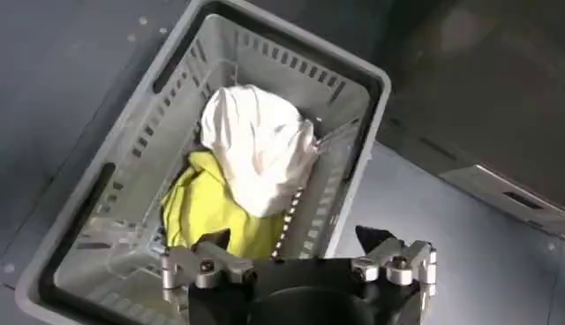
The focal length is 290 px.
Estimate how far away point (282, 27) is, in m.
0.428
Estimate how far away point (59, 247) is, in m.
0.322
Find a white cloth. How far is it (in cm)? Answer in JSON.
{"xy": [258, 134], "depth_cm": 50.1}
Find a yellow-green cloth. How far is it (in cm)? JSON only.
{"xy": [200, 209], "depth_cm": 49.2}
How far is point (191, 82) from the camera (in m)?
0.477
